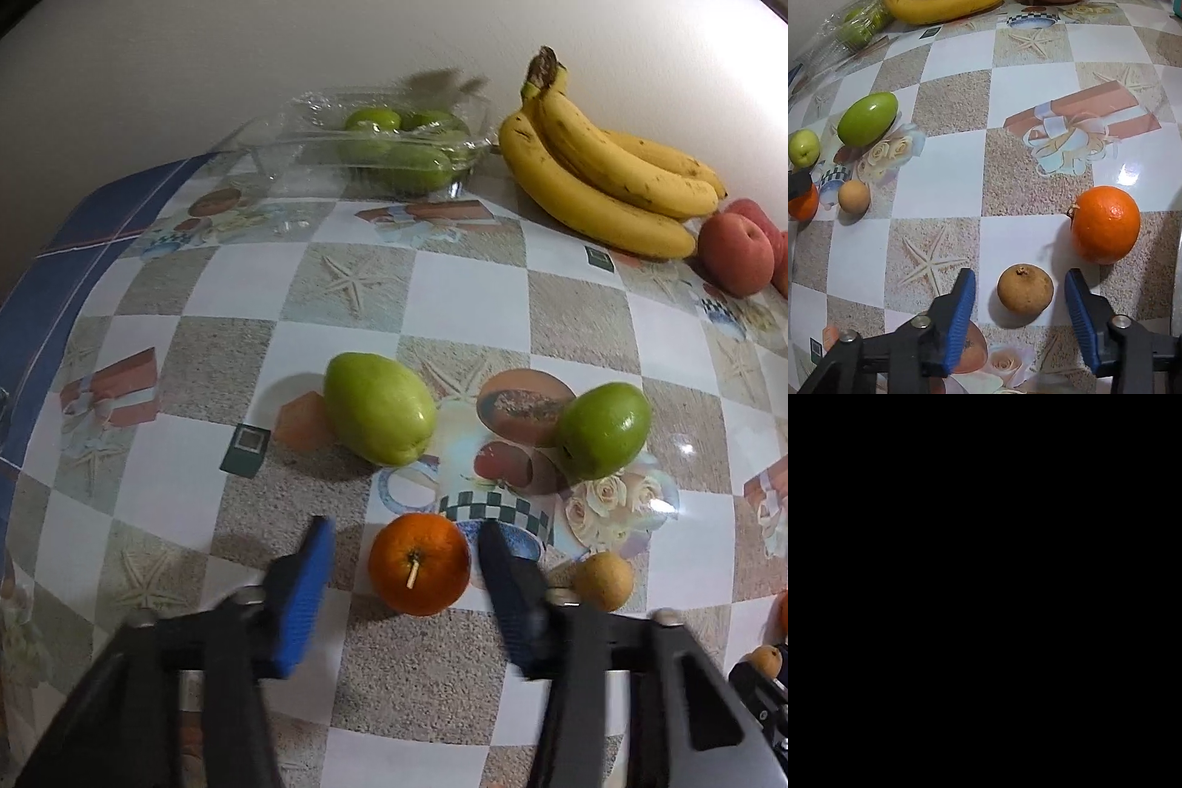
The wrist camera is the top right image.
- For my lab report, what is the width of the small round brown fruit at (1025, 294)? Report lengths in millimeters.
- Around 25 millimeters
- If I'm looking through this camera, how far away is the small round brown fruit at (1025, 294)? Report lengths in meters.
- Around 0.107 meters
